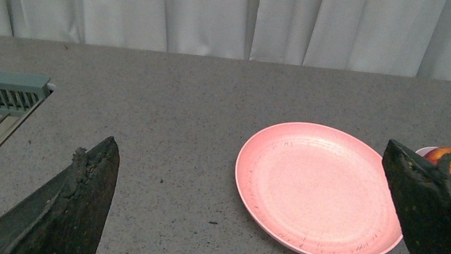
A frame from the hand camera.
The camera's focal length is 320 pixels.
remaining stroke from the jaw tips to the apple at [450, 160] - 23 centimetres
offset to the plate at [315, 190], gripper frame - right: 12 centimetres, down: 27 centimetres and forward: 23 centimetres
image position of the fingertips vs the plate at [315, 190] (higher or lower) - higher
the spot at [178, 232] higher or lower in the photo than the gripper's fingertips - lower
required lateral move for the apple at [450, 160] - right
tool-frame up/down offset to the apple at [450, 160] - down: 22 centimetres
